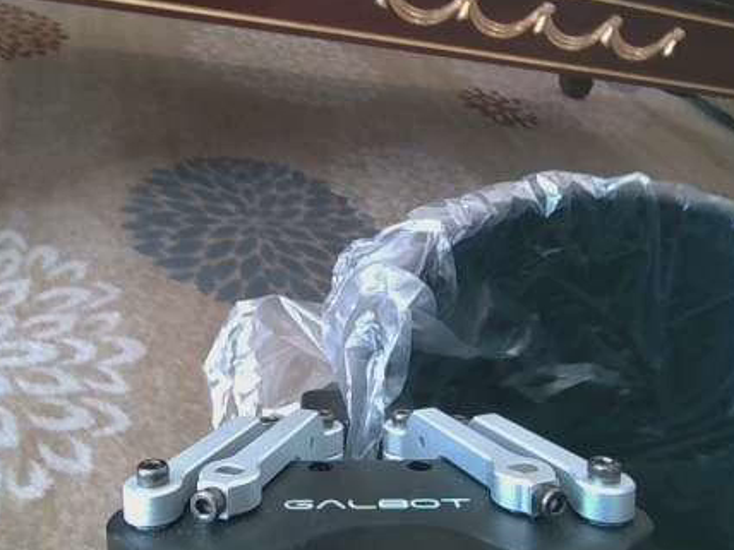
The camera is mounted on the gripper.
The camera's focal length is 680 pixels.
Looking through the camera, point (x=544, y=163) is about 1.37 m away.
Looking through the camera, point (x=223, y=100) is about 1.19 m away.
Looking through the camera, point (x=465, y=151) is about 1.30 m away.
